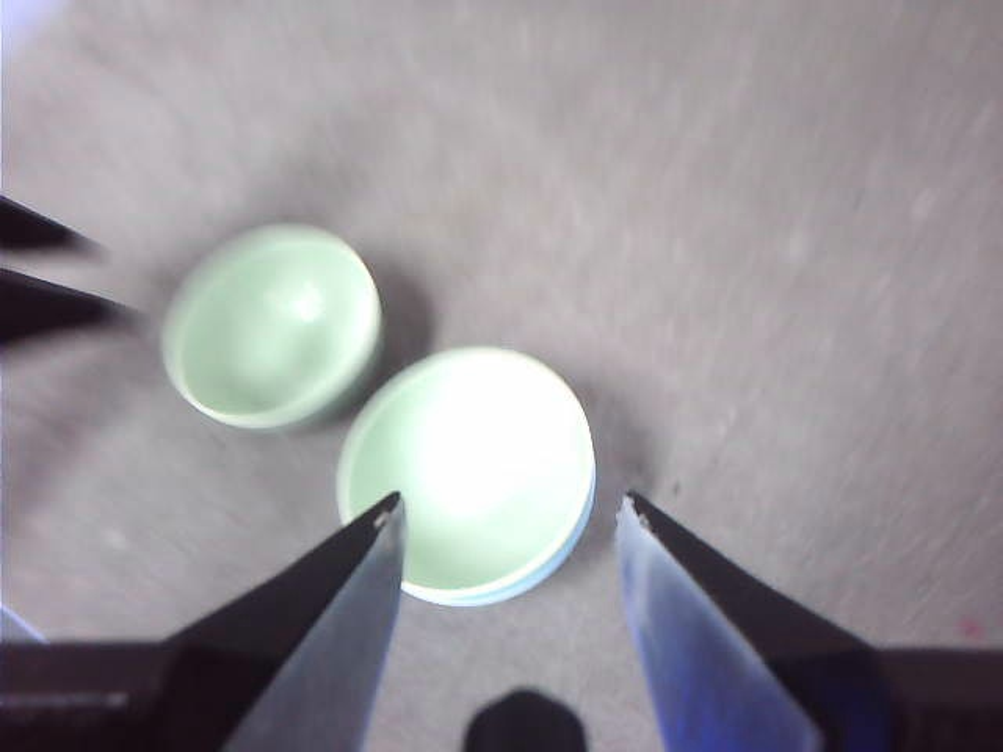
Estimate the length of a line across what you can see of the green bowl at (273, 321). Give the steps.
Real size: about 13.4 cm
Edge pixels: (198, 407), (353, 251)
Size in the image = sqrt((353 - 198)^2 + (407 - 251)^2) = 220 px
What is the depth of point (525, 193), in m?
0.52
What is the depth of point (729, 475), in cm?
40.7
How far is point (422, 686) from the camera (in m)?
0.39
